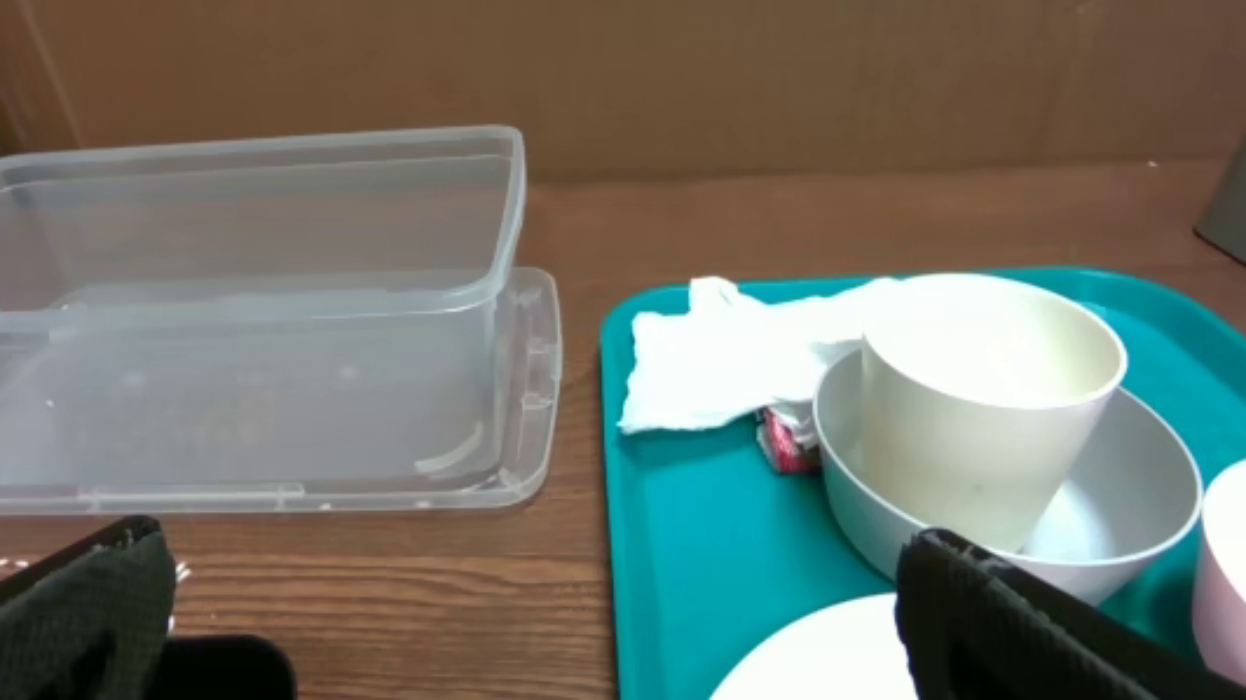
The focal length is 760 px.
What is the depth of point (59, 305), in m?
0.476
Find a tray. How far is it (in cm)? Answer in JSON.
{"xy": [731, 553], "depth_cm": 29.0}
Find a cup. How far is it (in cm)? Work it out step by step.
Location: (996, 361)
Edge pixels: (911, 513), (1025, 284)
Span in pixels = sqrt((1025 - 911)**2 + (513 - 284)**2) = 256 px
Actual span ~ 8.9 cm
Distance from the camera = focal length * actual span / span in pixels = 760 * 8.9 / 256 = 26.4 cm
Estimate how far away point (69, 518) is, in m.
0.333
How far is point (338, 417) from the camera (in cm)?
31.3
